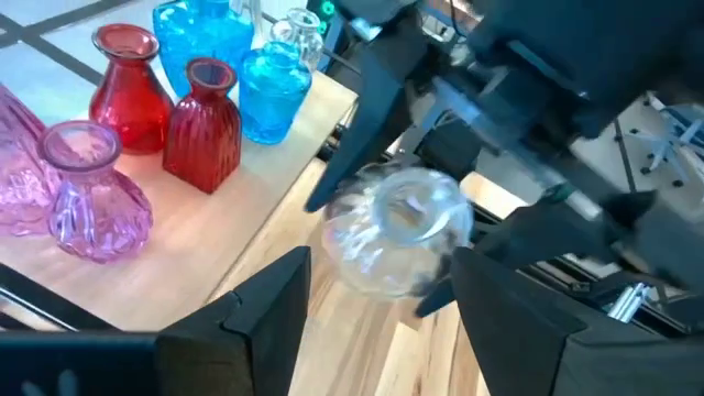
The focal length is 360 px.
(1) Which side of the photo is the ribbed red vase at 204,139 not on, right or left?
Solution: right
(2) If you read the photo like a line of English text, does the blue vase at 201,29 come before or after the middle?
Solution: before
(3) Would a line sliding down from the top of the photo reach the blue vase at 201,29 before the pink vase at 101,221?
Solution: yes
